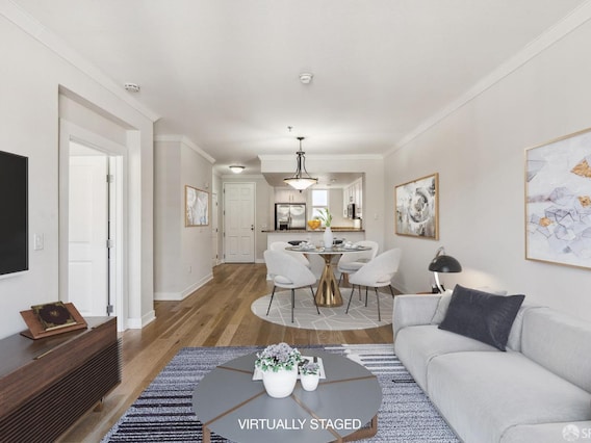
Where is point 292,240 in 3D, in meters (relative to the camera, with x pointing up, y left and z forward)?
(-0.40, 0.05, 6.77)

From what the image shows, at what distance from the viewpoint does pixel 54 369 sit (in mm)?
1746

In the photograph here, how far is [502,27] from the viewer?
2261 mm

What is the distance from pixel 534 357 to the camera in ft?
6.44

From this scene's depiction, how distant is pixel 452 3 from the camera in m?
2.02

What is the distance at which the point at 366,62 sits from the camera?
278 cm

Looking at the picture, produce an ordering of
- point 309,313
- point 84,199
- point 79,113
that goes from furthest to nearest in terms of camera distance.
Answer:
point 309,313 > point 84,199 > point 79,113

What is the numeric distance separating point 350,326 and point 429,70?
2.77 meters

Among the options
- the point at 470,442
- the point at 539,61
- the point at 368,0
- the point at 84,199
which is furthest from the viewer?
the point at 84,199

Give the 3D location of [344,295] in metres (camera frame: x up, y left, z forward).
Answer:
(-1.20, -0.80, 5.29)

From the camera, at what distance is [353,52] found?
261cm

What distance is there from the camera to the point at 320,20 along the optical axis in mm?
2189

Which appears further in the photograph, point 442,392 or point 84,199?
point 84,199

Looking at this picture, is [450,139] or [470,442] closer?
[470,442]

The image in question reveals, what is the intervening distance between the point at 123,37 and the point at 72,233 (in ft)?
7.33

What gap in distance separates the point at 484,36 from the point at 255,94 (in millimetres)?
2087

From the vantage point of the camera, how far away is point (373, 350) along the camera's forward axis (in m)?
3.06

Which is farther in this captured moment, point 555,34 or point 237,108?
point 237,108

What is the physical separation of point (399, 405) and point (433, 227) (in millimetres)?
2613

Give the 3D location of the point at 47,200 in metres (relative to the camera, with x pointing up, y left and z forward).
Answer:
(0.15, 1.76, 2.36)

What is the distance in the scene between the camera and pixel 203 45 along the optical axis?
98.3 inches

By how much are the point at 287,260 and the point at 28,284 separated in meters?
2.50

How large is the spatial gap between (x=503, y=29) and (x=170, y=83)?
2808 millimetres
